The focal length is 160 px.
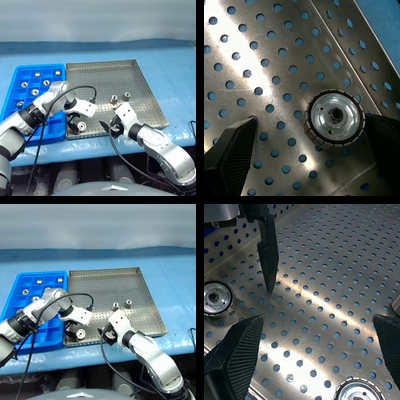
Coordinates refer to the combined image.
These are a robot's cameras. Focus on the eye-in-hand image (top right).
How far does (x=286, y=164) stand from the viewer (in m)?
0.11

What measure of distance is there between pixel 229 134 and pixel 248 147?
0.02 metres

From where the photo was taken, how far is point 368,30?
0.12 meters

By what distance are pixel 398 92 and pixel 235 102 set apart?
11.5 cm

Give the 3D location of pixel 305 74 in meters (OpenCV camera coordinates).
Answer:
(0.002, -0.017, 0.117)

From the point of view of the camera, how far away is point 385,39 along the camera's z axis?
12.4 cm

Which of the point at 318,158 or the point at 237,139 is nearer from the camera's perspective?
the point at 237,139

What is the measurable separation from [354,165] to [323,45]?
0.292ft

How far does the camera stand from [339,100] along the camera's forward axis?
98 millimetres

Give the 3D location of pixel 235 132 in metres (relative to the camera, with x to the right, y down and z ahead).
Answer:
(-0.031, 0.016, 0.075)

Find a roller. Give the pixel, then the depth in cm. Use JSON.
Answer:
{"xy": [334, 118], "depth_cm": 9.6}

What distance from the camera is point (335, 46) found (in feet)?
0.39

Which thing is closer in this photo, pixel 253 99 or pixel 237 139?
pixel 237 139

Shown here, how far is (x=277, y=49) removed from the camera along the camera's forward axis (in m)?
0.12

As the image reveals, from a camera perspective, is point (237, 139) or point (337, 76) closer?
point (237, 139)

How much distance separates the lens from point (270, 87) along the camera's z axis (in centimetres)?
11.4

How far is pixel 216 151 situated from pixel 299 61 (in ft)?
0.26

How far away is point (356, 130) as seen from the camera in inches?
3.74
